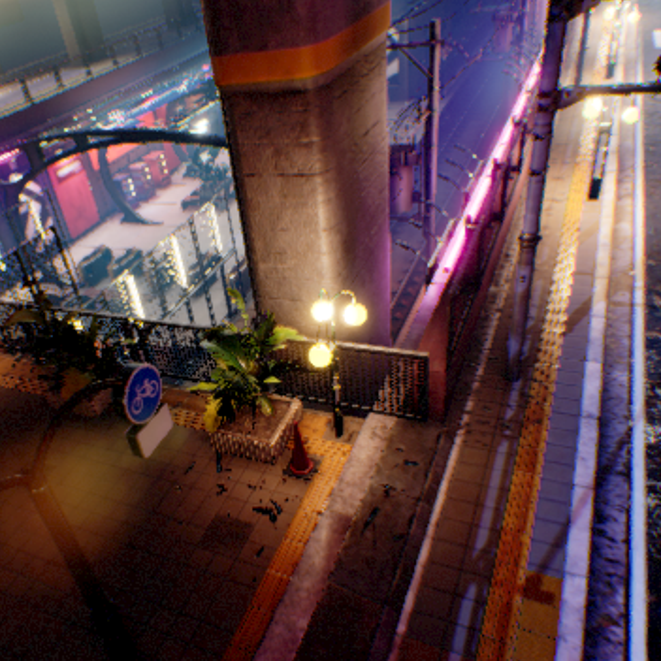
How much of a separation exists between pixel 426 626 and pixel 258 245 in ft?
18.3

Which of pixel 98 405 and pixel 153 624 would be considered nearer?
pixel 153 624

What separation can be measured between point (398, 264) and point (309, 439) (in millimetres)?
21383

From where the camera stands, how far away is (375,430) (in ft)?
29.1

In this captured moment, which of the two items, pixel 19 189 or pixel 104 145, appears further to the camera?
pixel 19 189

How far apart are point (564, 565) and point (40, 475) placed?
585 centimetres

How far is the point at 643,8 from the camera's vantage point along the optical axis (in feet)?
114

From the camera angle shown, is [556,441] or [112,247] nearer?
[556,441]

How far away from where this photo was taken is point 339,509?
765 cm

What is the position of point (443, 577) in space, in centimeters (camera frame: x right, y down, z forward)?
(126, 288, 705)

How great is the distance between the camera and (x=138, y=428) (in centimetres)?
530

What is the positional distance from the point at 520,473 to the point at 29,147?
24.0 m

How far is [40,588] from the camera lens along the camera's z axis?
682cm

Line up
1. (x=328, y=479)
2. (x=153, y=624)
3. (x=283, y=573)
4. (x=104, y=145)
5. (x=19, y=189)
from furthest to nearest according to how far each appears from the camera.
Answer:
(x=19, y=189) → (x=104, y=145) → (x=328, y=479) → (x=283, y=573) → (x=153, y=624)

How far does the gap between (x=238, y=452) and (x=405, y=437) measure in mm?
2409

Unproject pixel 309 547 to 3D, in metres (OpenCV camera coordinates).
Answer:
(-0.28, 2.65, 7.17)

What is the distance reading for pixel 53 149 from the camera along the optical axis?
99.7 ft

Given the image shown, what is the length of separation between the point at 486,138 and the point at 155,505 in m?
39.8

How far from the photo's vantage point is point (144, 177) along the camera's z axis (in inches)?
1438

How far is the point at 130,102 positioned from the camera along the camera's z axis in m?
29.9

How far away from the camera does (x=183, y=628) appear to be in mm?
6355

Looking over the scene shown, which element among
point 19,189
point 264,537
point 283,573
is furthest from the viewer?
point 19,189

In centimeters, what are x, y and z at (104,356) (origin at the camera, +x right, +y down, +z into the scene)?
(-376, 45, 948)
